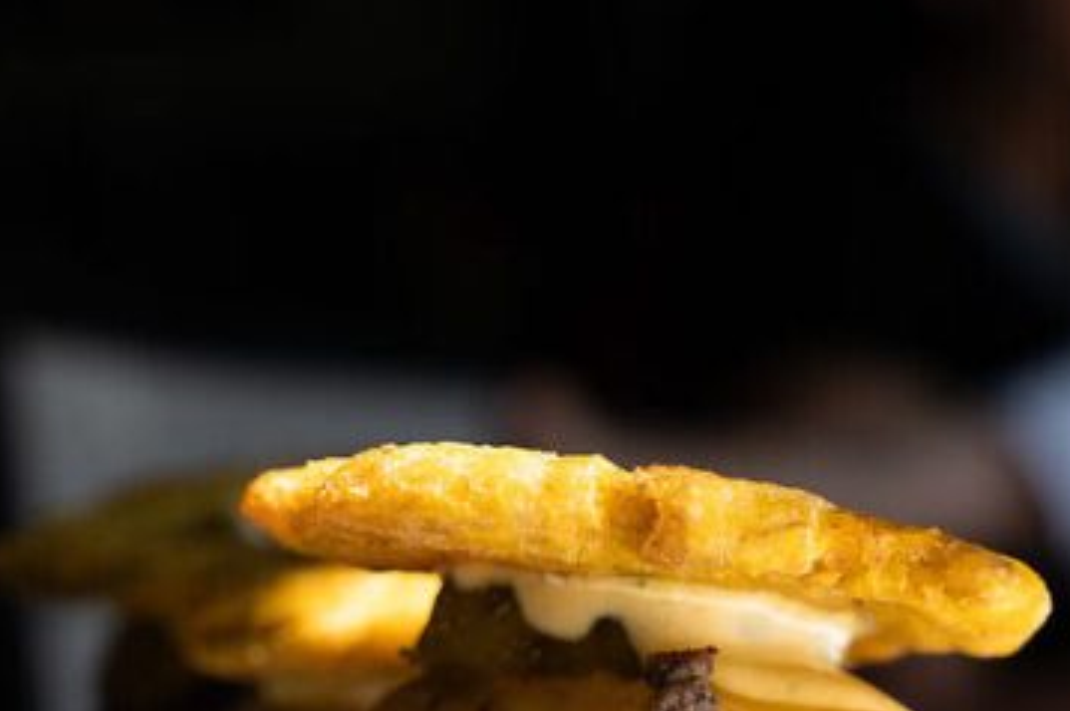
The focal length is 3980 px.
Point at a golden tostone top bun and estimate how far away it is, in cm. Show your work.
Location: (650, 539)
Endpoints: (255, 479), (1044, 598)
Span in the image = √((1044 - 255)² + (598 - 479)²) = 798 px
Physical span ≈ 8.6 cm
Distance = focal length × physical span / span in the image = 3980 × 8.6 / 798 = 42.9 cm
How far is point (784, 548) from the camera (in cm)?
42.4
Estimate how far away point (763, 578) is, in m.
0.427
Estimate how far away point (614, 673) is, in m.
0.446
